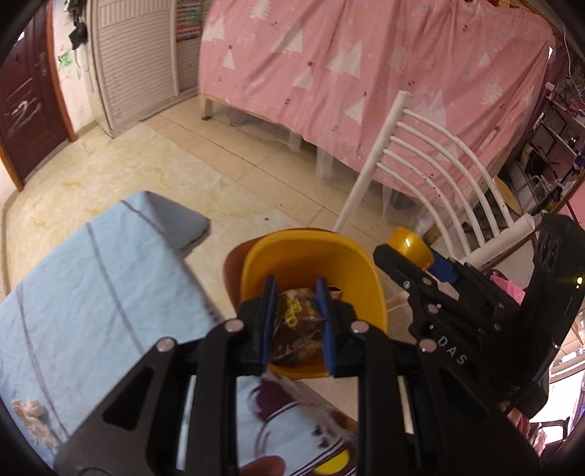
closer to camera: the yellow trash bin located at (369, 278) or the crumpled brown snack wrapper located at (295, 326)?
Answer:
the crumpled brown snack wrapper
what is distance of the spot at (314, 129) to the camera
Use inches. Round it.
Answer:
46 inches
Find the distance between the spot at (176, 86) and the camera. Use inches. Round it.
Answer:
63 inches
